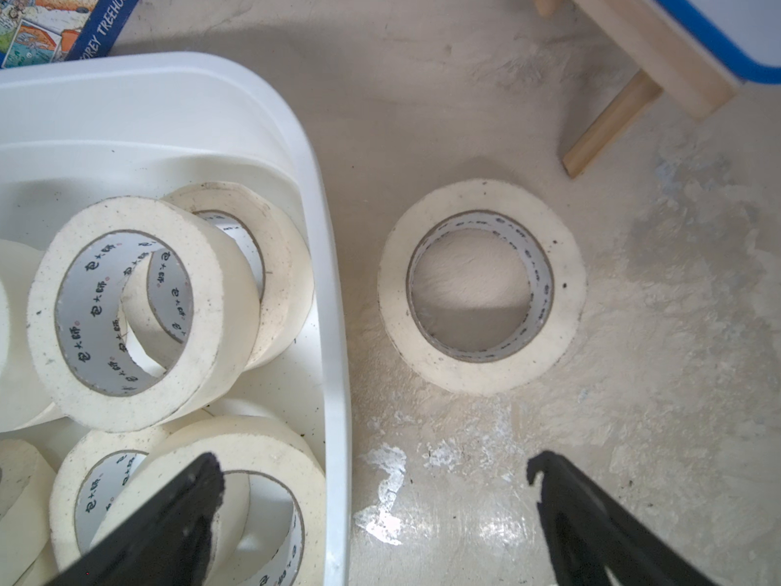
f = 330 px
Printing this photo line by line beginning at the top, would the art tape roll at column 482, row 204 start printing earlier than the book?
Options: yes | no
no

Which way, left or right in the image, would the book be shoved if the art tape roll were pushed straight into it?
Options: left | right
left

To push the art tape roll away from the book, should I put my hand on the left or right side of the art tape roll, as seen from the camera?
Options: right | left
left

